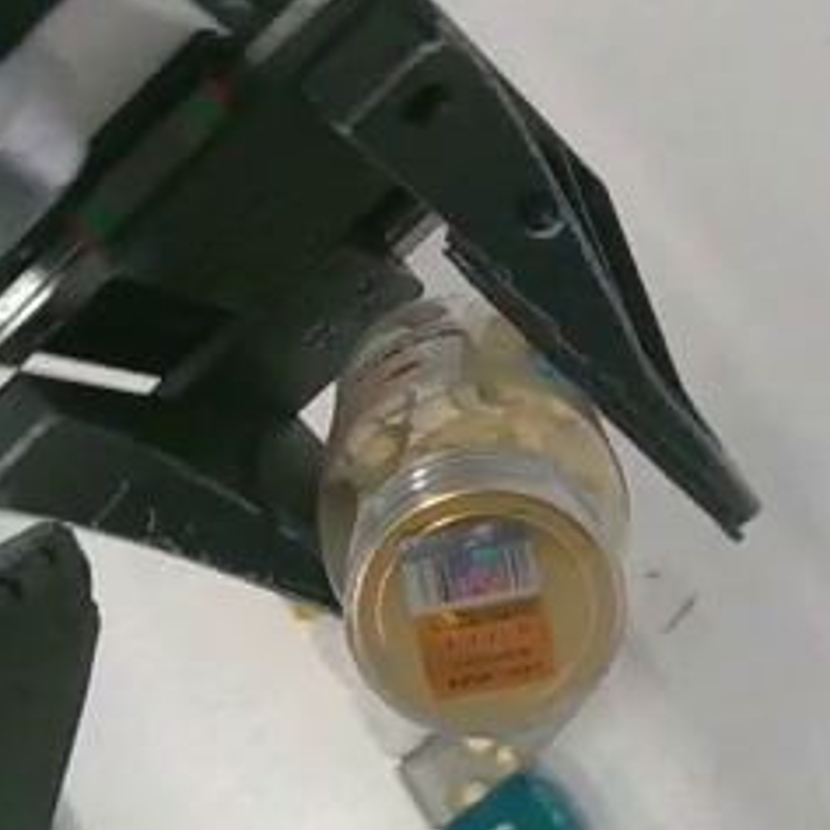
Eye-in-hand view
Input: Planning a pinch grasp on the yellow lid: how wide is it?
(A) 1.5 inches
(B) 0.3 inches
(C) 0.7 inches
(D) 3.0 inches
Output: (A) 1.5 inches
